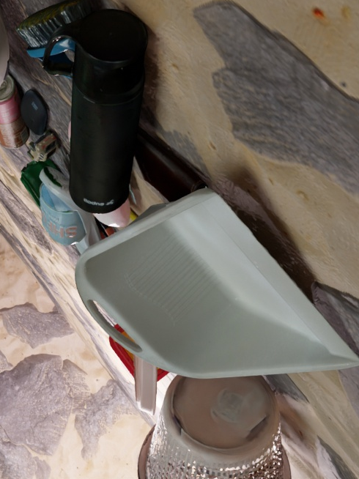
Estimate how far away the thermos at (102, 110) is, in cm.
65.3
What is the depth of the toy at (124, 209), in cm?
88.3
